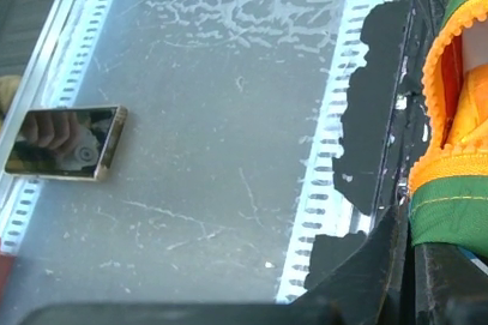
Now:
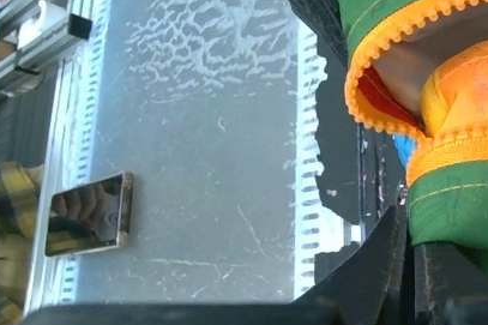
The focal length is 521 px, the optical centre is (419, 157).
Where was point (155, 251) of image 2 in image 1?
[135, 193]
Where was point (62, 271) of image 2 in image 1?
[20, 192]
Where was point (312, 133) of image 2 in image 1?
[338, 115]
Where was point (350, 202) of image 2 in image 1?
[365, 191]
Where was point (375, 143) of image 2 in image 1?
[403, 140]
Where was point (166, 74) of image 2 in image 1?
[187, 19]
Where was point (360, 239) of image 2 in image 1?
[368, 230]
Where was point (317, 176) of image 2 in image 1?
[334, 158]
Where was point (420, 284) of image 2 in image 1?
on the gripper
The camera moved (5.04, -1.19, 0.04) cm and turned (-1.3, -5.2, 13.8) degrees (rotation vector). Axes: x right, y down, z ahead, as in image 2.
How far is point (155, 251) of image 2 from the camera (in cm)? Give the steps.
Same point in image 1: (135, 193)
Lens distortion: small
With the camera's turn undone = (135, 193) rotated by (1.3, 5.2, -13.8) degrees = (208, 238)
Parallax in x = 208 − 155 = 53 px
Pixels from centre = 208 − 419 = -211 px
Depth = (focal length × move right − pixels from centre × move ahead) ÷ parallax = (521 × 5.04 − (-211) × 0.04) ÷ 53 = (2625.84 − (-8.44)) ÷ 53 = 2634.28 ÷ 53 = 49.7 cm
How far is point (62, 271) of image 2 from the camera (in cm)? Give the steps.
Same point in image 1: (20, 192)
Lens distortion: too large to triangulate
Depth by eye ≈ 59.1 cm
